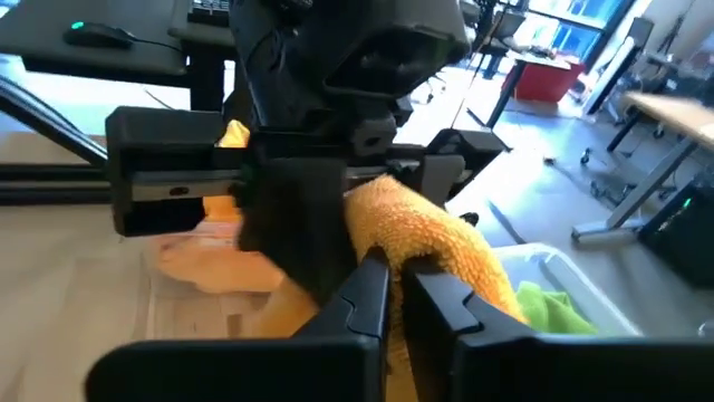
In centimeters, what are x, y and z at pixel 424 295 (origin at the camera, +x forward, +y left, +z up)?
(7.6, -1.3, -2.0)

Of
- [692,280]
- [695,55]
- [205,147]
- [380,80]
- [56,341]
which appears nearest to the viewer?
[205,147]

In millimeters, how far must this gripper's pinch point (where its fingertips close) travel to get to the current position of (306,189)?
43

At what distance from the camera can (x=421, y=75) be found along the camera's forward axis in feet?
0.51

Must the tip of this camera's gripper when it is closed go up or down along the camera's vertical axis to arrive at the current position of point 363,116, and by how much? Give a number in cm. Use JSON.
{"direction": "up", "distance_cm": 5.5}

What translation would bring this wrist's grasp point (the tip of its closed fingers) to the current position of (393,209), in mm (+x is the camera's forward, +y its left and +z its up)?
(1, 2, 16)

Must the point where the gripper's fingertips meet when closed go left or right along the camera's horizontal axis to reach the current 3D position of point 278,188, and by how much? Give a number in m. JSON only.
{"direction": "left", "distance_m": 0.041}

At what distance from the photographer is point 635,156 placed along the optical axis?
4050 millimetres

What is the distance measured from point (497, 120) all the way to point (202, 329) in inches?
141.57

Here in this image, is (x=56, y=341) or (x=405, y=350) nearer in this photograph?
(x=405, y=350)

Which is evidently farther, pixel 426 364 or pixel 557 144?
pixel 557 144

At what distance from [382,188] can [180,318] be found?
42.0cm

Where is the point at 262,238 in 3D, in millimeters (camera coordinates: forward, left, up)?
(146, 41, -15)

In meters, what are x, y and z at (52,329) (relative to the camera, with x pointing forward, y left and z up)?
(0.396, 0.344, -0.141)

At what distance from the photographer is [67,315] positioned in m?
0.41

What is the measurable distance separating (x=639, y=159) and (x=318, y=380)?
5.04 meters

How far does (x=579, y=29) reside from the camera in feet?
13.37

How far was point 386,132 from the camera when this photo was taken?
0.17 meters

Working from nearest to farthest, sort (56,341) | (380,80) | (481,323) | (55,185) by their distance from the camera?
(481,323), (380,80), (56,341), (55,185)

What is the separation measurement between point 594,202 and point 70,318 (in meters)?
3.51

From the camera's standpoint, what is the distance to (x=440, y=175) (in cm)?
18.6

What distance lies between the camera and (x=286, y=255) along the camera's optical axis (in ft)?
0.47

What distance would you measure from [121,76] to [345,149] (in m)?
0.82

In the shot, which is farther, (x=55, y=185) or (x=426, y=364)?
(x=55, y=185)

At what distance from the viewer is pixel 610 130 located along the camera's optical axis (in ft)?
15.94

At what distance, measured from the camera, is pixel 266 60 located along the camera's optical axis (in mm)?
177

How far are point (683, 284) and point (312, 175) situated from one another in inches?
128.35
